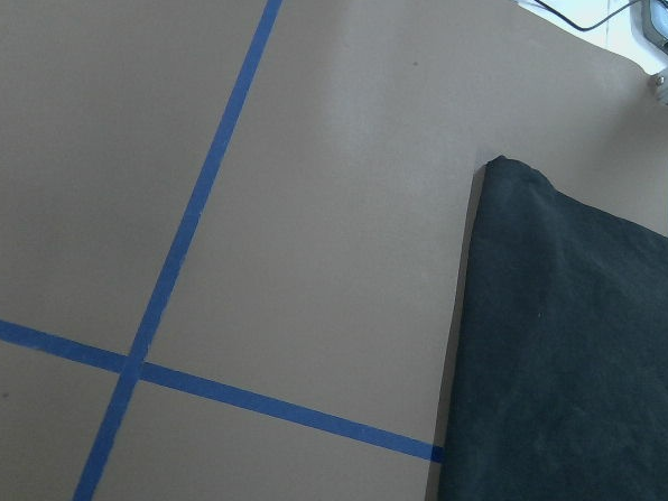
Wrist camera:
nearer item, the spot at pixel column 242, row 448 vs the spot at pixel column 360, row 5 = The spot at pixel column 242, row 448
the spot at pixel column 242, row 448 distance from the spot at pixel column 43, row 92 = 24.3 cm
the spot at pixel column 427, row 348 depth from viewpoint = 35.4 cm
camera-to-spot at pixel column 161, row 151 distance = 32.9 cm
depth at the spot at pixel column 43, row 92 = 31.4 cm
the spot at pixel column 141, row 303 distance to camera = 30.0 cm
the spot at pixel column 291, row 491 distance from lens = 29.9 cm
